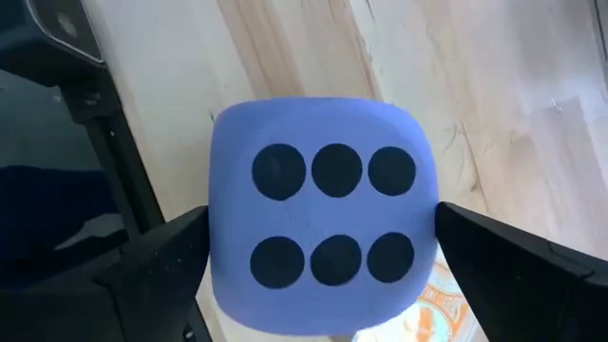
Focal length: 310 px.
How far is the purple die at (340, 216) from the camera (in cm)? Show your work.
Physical size ≈ 7.4 cm
Edge pixels: (209, 216), (434, 216)
Size in pixels = 434 - 209 = 225 px
Distance from the camera = focal length * physical size / size in pixels = 310 * 7.4 / 225 = 10.2 cm
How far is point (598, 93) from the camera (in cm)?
20.9
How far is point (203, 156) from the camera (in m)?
0.17
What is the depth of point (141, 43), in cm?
16.7
